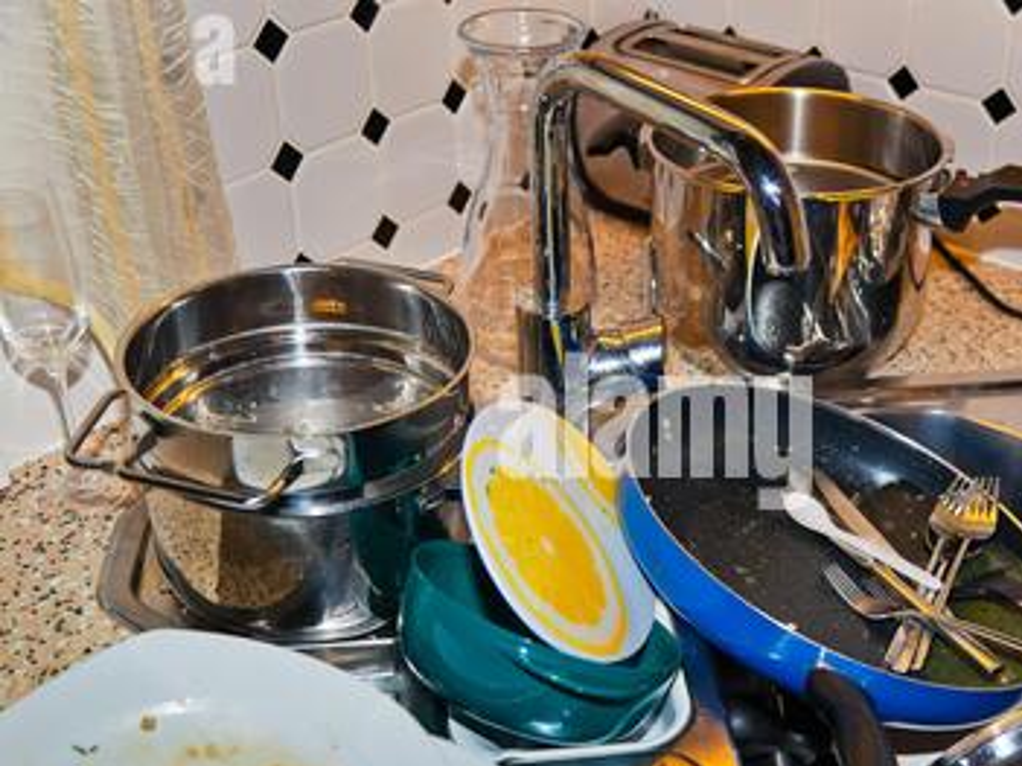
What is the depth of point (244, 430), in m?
0.79
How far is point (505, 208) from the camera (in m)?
1.09
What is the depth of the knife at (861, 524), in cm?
85.0
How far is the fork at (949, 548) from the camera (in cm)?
89.1
